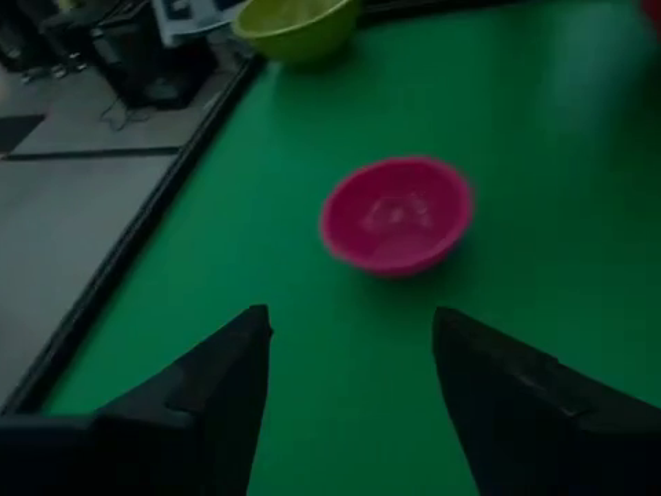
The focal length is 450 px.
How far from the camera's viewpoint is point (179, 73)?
101.16 inches

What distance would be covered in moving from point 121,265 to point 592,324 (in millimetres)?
442

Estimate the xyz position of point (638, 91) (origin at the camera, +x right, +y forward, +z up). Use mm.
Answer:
(298, 437, 151)

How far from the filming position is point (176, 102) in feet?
8.741

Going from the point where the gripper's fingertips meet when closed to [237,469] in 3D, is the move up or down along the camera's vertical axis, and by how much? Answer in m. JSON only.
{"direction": "down", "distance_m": 0.019}

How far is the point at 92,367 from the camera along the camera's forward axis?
405mm

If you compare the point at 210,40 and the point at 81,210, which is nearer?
the point at 81,210

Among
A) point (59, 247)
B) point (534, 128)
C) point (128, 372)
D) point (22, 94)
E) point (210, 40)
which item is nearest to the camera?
point (128, 372)

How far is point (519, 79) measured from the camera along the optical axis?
50.2 centimetres

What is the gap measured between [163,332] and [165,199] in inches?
7.56

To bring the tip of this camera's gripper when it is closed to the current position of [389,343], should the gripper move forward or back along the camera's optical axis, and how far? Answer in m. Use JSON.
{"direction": "forward", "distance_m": 0.230}

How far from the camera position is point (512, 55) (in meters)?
0.535

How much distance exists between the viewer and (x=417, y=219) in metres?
0.391

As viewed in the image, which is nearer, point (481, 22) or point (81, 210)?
point (481, 22)

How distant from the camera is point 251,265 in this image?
433 millimetres

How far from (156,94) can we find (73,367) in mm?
2640

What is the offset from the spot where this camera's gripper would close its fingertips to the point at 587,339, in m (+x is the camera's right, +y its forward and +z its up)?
(0.165, 0.192, -0.041)

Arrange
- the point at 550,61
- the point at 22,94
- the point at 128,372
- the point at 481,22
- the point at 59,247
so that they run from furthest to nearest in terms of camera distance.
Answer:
the point at 22,94 → the point at 59,247 → the point at 481,22 → the point at 550,61 → the point at 128,372

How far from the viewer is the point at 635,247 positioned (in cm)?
33.4

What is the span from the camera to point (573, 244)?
0.350 metres

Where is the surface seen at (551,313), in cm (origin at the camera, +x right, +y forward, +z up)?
(15.7, 31.9, -4.7)

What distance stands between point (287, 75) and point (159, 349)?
0.453m

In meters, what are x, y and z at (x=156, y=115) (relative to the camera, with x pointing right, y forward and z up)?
(-1.088, 2.749, 0.828)

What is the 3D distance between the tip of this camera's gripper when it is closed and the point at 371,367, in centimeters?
23.3

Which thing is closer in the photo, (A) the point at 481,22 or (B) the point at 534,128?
(B) the point at 534,128

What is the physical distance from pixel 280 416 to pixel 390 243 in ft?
0.556

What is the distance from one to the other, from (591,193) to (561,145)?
0.067 metres
